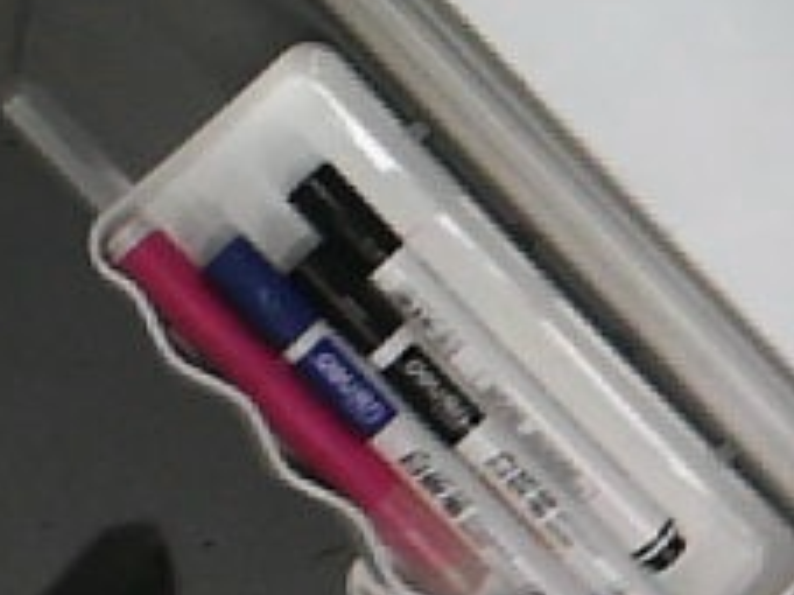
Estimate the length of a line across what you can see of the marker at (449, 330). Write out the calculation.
Actual span ≈ 14.3 cm
Edge pixels: (304, 178), (672, 562)
Span in the image = √((672 - 304)² + (562 - 178)²) = 532 px
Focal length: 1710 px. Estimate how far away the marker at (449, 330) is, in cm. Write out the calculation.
Depth = focal length × actual span / span in the image = 1710 × 14.3 / 532 = 46.0 cm
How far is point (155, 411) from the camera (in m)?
1.111
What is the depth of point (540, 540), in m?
0.453
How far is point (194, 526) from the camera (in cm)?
110.1
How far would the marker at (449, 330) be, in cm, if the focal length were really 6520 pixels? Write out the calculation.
Depth = focal length × actual span / span in the image = 6520 × 14.3 / 532 = 175.3 cm
